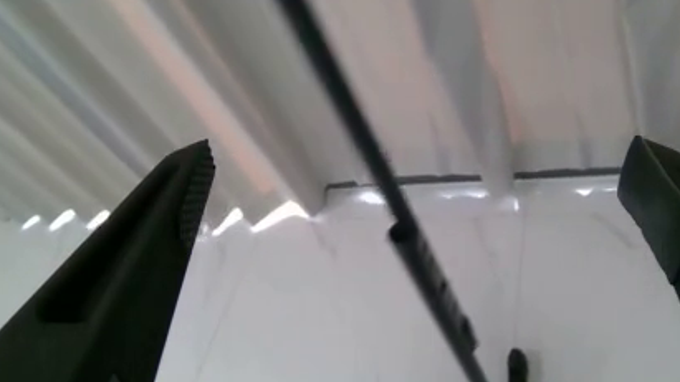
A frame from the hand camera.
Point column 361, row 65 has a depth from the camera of 131 cm.
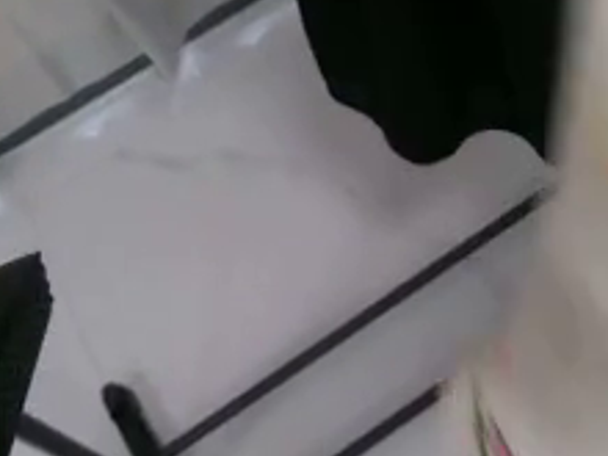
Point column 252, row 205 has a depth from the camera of 136 cm.
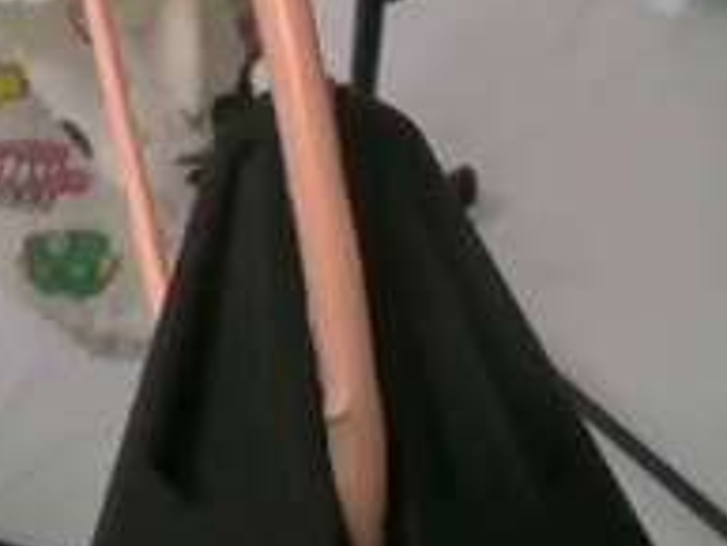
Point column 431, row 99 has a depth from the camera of 154 cm.
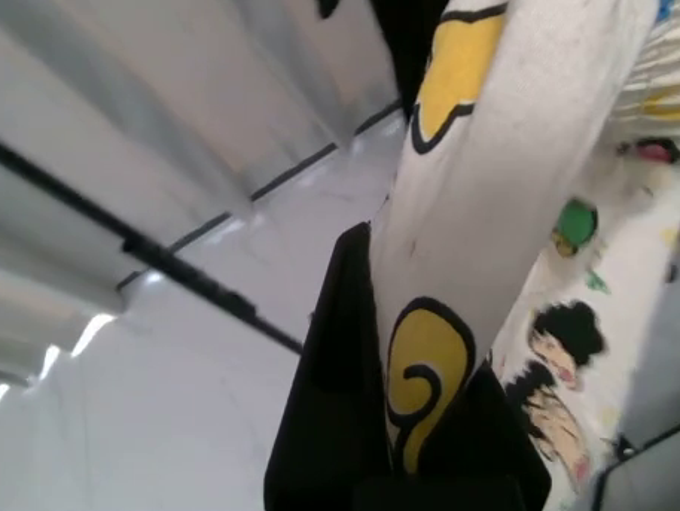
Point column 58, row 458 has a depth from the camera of 145 cm.
